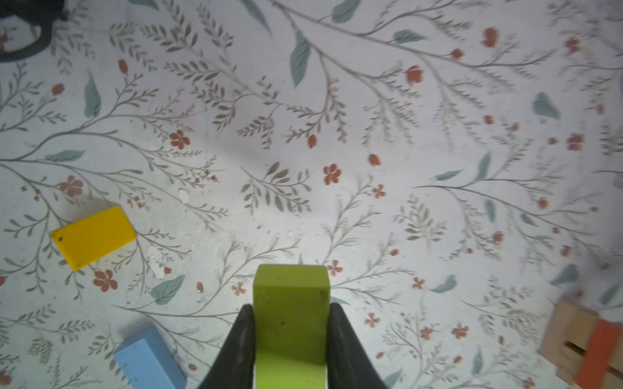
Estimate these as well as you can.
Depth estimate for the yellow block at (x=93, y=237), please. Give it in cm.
Approx. 16.1 cm
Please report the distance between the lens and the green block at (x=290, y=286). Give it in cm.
Approx. 8.3 cm
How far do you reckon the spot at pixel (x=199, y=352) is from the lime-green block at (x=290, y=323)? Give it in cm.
Approx. 16.6 cm
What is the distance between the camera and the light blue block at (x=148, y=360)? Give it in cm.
Approx. 17.8 cm
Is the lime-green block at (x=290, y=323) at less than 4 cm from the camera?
No
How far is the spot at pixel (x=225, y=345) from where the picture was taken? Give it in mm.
Approx. 72 mm
